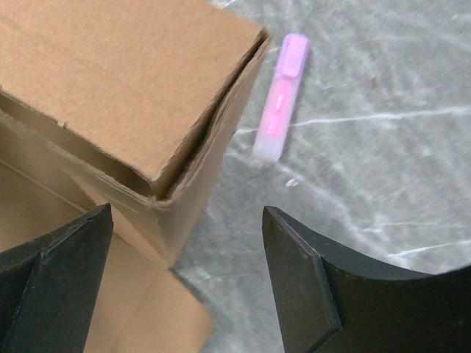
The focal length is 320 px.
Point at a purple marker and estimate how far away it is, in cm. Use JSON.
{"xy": [291, 59], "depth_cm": 27.2}
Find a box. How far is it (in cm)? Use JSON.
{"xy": [118, 76], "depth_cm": 8.5}
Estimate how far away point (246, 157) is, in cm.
27.2
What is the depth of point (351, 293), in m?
0.063
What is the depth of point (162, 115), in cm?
8.1
